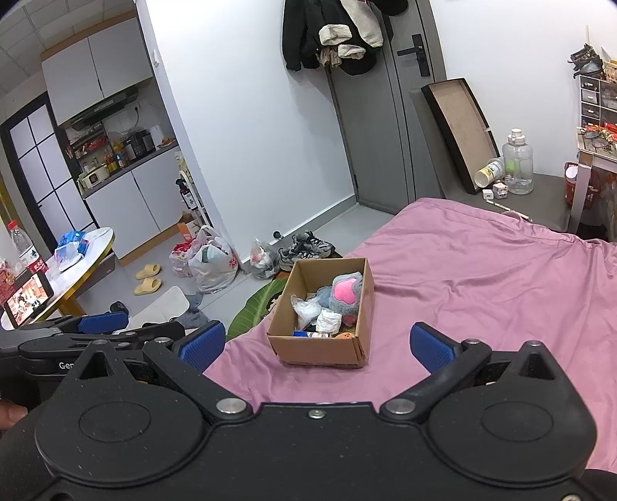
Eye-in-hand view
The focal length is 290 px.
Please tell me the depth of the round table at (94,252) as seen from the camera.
0.65 m.
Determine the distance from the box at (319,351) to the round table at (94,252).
0.69 m.
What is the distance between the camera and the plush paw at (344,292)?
0.54 m.
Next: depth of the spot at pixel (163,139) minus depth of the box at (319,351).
1.77 m.
